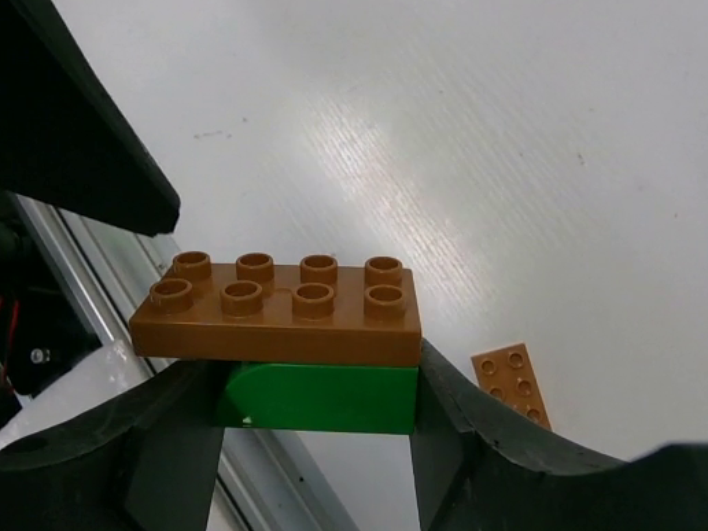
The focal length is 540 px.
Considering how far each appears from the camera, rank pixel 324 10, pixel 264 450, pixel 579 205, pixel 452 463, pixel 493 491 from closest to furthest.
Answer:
pixel 493 491 → pixel 452 463 → pixel 579 205 → pixel 264 450 → pixel 324 10

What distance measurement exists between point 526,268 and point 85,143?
0.26 metres

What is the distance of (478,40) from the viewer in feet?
1.14

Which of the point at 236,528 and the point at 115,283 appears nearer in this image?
the point at 236,528

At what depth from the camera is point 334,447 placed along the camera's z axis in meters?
0.33

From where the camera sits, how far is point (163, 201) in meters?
0.14

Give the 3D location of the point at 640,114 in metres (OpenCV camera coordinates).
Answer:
(0.169, -0.089, 0.324)

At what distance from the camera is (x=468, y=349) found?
323mm

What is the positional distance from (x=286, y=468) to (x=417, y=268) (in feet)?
0.51

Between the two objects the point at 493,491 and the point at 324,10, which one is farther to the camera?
the point at 324,10

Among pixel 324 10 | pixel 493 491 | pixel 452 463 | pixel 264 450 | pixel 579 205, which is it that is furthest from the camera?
pixel 324 10

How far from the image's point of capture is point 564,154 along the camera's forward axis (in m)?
0.33

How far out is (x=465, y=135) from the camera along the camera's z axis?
1.119 ft

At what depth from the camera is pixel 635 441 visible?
11.79 inches

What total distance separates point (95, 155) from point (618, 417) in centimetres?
29.6

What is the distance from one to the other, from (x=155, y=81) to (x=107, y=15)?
0.239ft

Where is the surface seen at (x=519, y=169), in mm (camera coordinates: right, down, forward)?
(101, -58, 332)

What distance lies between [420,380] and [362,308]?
0.02 metres

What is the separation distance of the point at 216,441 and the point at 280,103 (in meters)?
0.28

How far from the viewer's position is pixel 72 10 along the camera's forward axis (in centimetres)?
41.3

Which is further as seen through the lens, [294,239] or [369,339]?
[294,239]

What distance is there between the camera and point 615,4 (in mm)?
336

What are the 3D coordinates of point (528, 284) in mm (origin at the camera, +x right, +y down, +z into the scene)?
(104, 12, 322)
